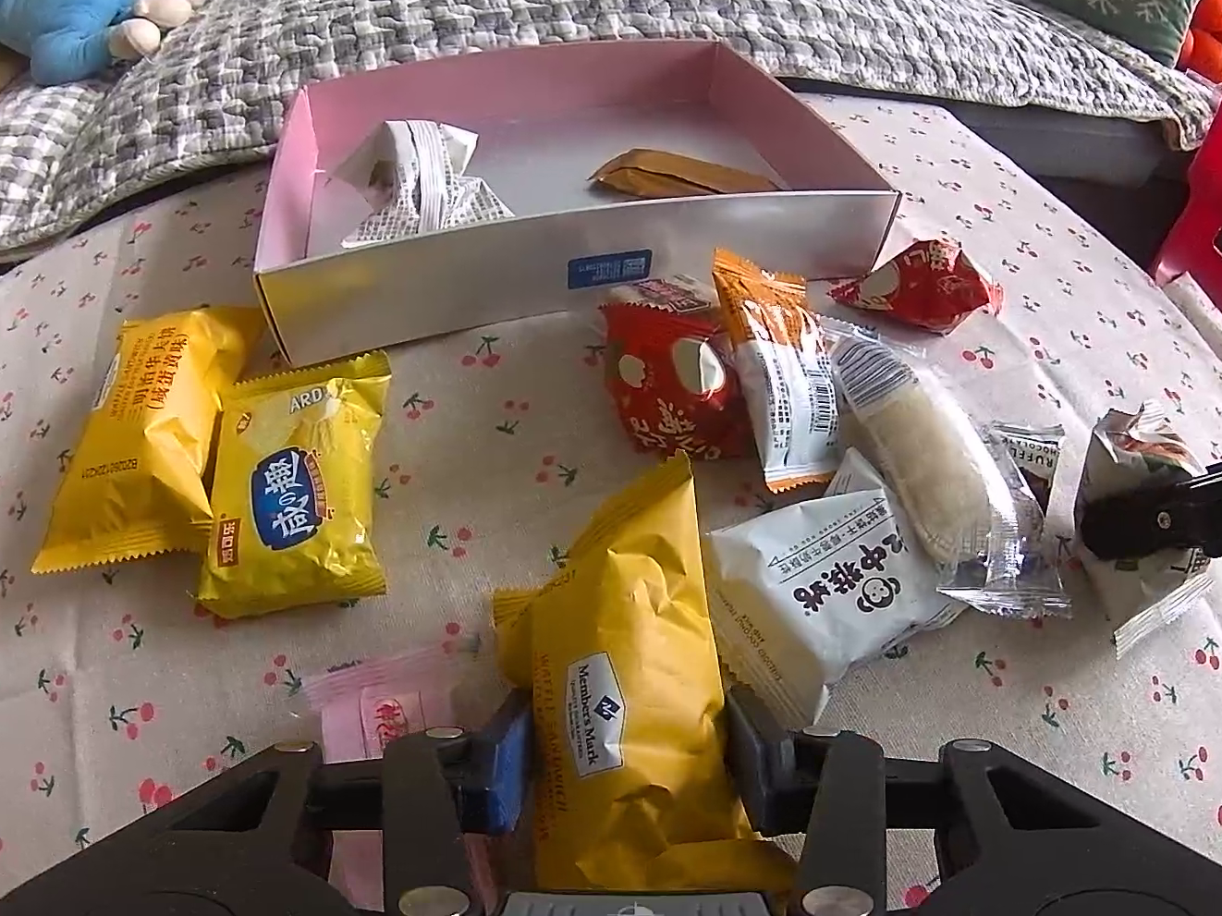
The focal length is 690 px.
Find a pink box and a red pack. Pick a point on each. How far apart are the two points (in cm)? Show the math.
Pink box: pixel (415, 290), depth ≈ 22.4 cm
Red pack: pixel (670, 383), depth ≈ 18.9 cm
Gap across the image ≈ 9.8 cm
Depth gap = 22.4 − 18.9 = 3.5 cm
Straight-line distance = √(gap across the image² + depth gap²) = √(9.8² + 3.5²) = 10.4 cm
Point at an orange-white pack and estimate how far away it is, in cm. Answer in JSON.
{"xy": [779, 383], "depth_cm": 19.5}
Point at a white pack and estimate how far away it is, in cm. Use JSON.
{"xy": [824, 583], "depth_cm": 18.2}
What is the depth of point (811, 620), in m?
0.176
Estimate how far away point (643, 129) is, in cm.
34.4
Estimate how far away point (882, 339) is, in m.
0.265
